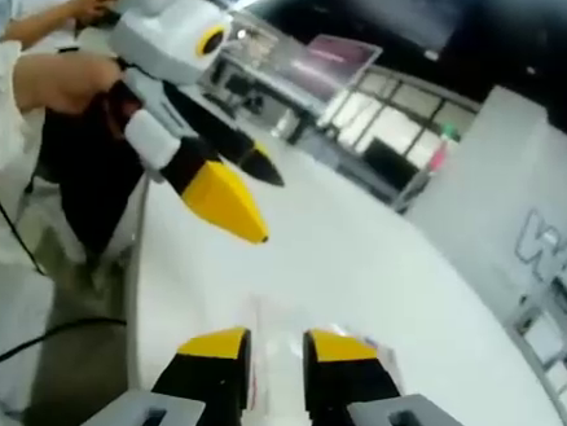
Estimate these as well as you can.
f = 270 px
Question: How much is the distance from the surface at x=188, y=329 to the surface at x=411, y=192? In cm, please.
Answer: approx. 298.6 cm

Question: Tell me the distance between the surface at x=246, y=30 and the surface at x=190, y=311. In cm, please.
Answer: approx. 579.0 cm

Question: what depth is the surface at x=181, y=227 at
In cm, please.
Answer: approx. 19.0 cm

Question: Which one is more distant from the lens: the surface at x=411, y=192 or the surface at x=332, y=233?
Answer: the surface at x=411, y=192

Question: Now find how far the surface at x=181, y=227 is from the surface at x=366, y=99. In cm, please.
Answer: approx. 505.3 cm

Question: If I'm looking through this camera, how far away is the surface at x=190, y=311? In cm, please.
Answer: approx. 13.6 cm

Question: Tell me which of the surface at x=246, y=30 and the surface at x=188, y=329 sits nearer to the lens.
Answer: the surface at x=188, y=329

